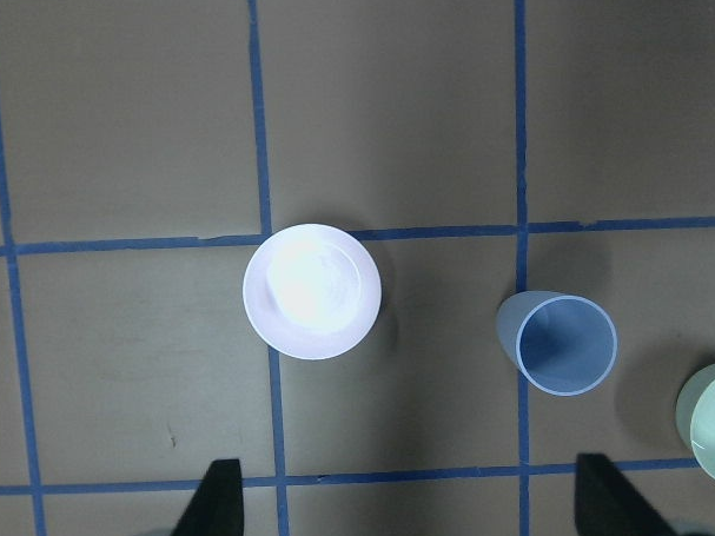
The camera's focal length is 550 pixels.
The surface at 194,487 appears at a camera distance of 54.0cm.
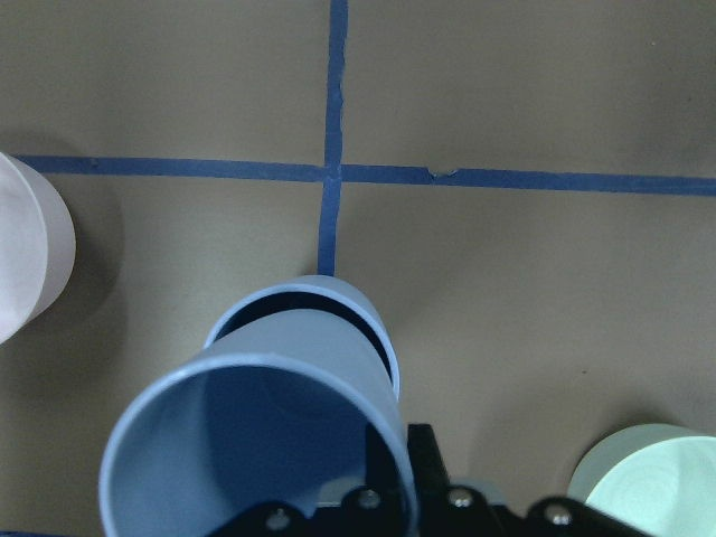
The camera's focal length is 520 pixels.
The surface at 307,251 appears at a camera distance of 30.3cm.
